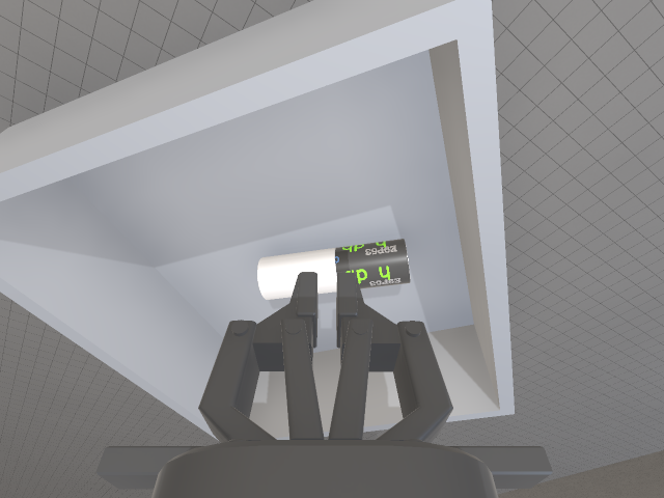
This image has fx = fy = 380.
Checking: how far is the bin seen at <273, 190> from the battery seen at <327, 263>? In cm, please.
4.0 cm
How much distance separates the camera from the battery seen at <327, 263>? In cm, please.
17.4 cm
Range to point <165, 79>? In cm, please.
11.1 cm
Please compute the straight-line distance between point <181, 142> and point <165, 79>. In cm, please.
4.1 cm
